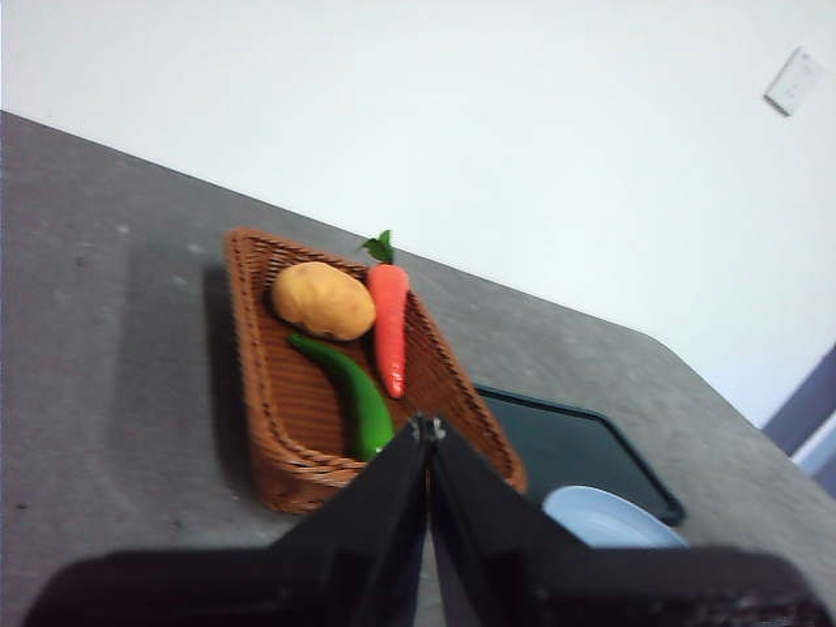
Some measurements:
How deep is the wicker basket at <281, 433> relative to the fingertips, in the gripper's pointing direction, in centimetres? 16.9 cm
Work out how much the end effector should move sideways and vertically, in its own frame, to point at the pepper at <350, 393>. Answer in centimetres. 5.8 cm to the left; 13.9 cm down
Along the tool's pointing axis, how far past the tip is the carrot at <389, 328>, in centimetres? 38.5 cm
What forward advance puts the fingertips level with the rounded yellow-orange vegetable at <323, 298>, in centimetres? 36.5 cm
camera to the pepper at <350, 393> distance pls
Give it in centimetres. 44.1 cm
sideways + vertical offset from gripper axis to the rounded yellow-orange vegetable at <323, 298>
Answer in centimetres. 8.9 cm to the left; 9.1 cm down
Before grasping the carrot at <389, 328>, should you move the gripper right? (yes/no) No
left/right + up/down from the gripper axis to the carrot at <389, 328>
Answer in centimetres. 3.5 cm to the left; 12.5 cm down
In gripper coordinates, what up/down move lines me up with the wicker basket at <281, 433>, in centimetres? 9.9 cm down
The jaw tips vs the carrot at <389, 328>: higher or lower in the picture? Lower
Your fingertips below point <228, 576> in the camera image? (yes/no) No
